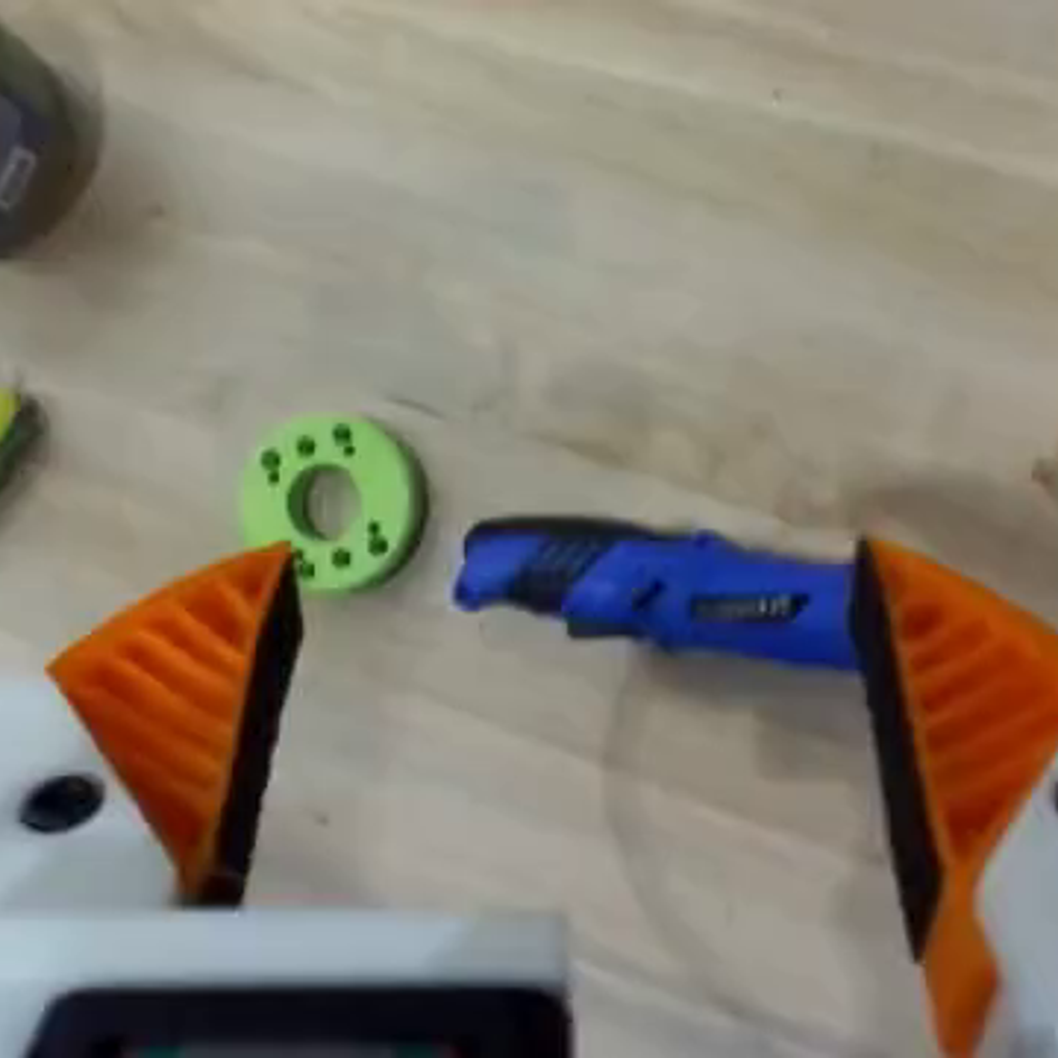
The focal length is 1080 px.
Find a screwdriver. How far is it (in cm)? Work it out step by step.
Location: (671, 589)
Opposite edges: (652, 645), (666, 531)
Apparent size = √((666 − 652)² + (645 − 531)²) = 115 px
Physical size ≈ 5.1 cm
Distance = focal length × physical size / apparent size = 1080 × 5.1 / 115 = 47.9 cm
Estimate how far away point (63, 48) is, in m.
0.580
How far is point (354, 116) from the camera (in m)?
0.547
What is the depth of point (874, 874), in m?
0.482
